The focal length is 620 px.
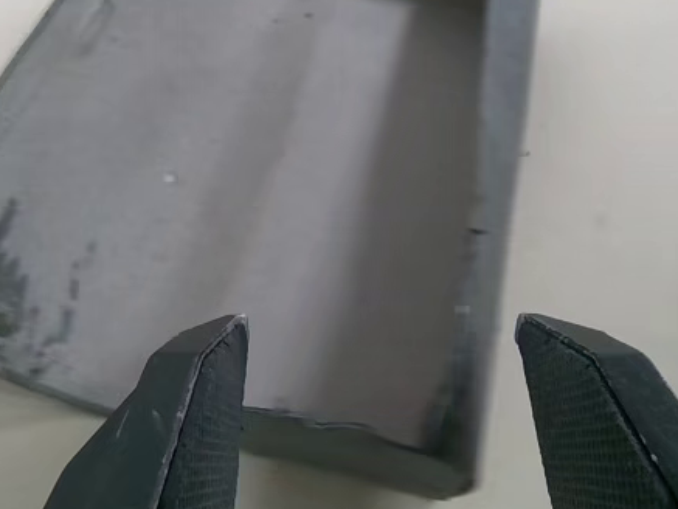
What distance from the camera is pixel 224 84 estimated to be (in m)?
0.17

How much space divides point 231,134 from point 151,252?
43 mm

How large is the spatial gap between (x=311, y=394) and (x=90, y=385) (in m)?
0.04

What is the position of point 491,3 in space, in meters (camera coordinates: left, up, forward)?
(-0.038, 0.062, 0.155)

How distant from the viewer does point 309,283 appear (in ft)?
0.46

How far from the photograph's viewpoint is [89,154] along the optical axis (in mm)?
142

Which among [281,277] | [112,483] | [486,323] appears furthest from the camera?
[281,277]

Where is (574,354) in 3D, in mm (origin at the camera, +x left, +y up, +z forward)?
(-31, -13, 81)

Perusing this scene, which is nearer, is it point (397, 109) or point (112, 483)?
point (112, 483)

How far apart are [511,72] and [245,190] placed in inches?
2.75

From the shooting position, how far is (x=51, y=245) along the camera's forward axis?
12.7cm

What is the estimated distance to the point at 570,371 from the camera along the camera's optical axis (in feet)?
0.27

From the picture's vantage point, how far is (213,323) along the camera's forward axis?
0.10 metres

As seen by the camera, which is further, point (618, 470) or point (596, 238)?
point (596, 238)

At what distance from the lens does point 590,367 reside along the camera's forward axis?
7.6 cm

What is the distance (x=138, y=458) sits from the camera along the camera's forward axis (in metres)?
0.06

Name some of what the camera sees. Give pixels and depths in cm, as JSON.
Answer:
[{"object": "case", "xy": [249, 188], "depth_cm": 15.6}]

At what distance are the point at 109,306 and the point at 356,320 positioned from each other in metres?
0.05
